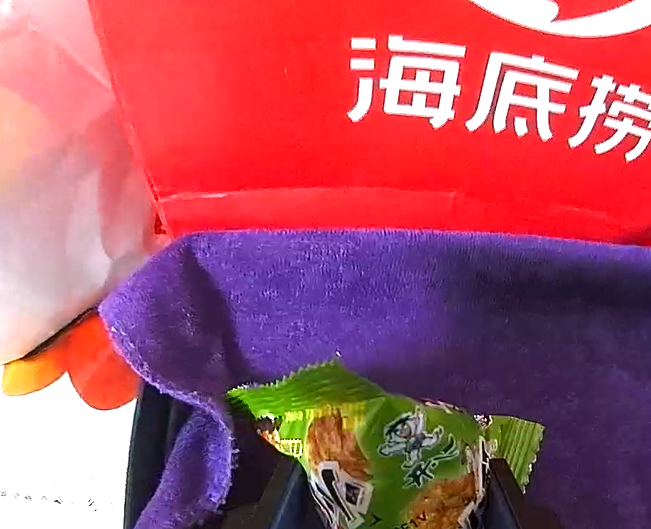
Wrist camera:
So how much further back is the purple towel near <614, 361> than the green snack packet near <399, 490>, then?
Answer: About 0.061 m.
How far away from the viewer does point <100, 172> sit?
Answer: About 0.154 m.
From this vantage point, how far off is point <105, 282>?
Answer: About 0.169 m.
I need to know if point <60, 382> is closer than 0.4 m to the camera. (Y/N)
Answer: Y.
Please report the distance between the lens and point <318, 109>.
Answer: About 0.119 m.
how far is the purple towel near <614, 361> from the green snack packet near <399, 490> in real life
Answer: About 0.117 m.
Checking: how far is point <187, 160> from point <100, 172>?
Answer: About 0.050 m.
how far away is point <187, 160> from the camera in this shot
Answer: About 0.132 m.
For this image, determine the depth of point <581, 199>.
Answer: About 0.133 m.
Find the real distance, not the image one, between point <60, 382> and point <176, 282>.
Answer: About 0.076 m.
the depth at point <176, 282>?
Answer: About 0.135 m.
